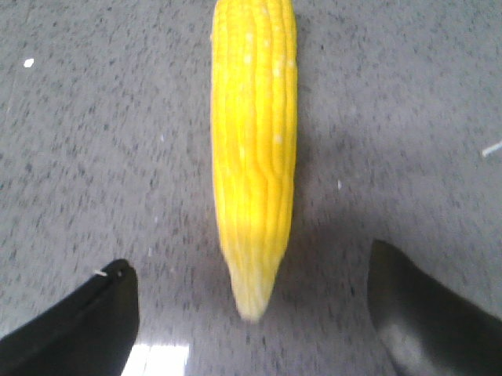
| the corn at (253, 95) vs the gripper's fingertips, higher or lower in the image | higher |
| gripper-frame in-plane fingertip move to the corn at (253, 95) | 0.1 cm left; 4.1 cm up |
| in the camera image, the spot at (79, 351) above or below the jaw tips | below |
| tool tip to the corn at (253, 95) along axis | 10.7 cm |
